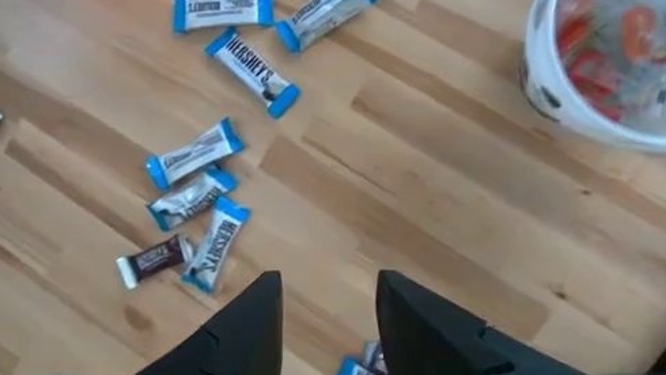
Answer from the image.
How far ahead of your fingertips is the white cup at (625, 57), counting only the way the gripper faces?
1: 12.5 cm
2: 24.5 cm
3: 6.3 cm
Answer: 2: 24.5 cm
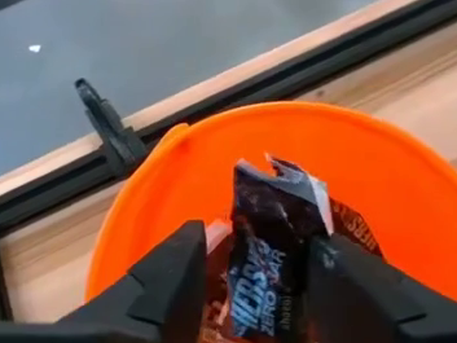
How far ahead of your fingertips is the orange cup at (411, 212), counting only the way the gripper faces?
1: 20.6 cm
2: 10.4 cm
3: 5.2 cm
4: 2.6 cm
Answer: 3: 5.2 cm
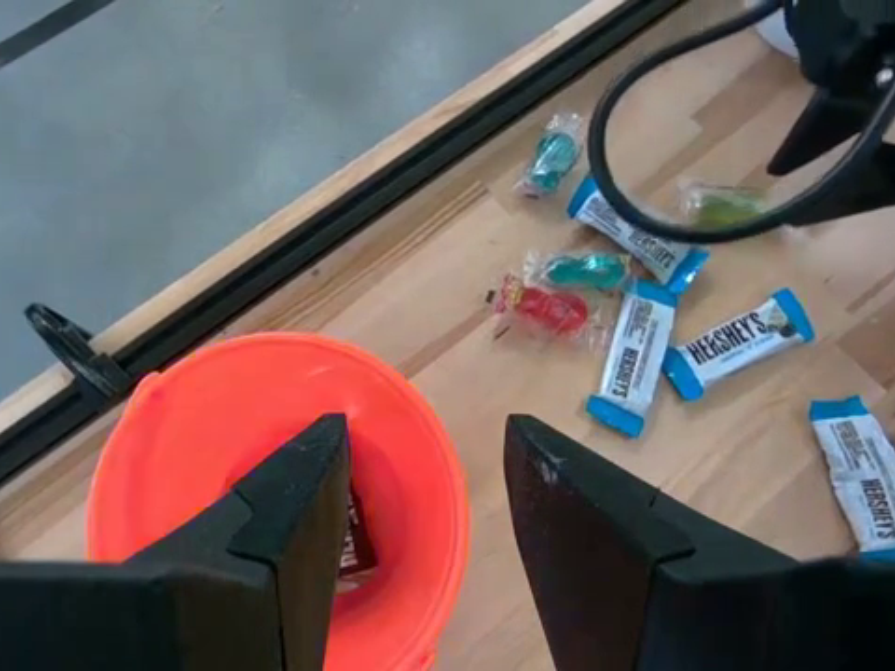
How far ahead of your fingertips is the orange cup at (151, 448), counting only the way the gripper faces?
1: 22.9 cm
2: 4.5 cm
3: 7.8 cm
4: 13.3 cm
Answer: 4: 13.3 cm
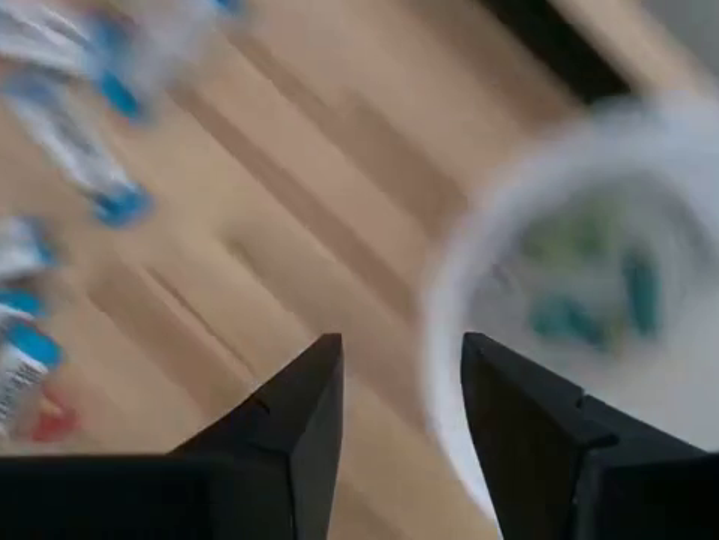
How far ahead of your fingertips is the white cup at (653, 300), counting only the way the gripper faces?
1: 22.2 cm
2: 12.2 cm
Answer: 2: 12.2 cm
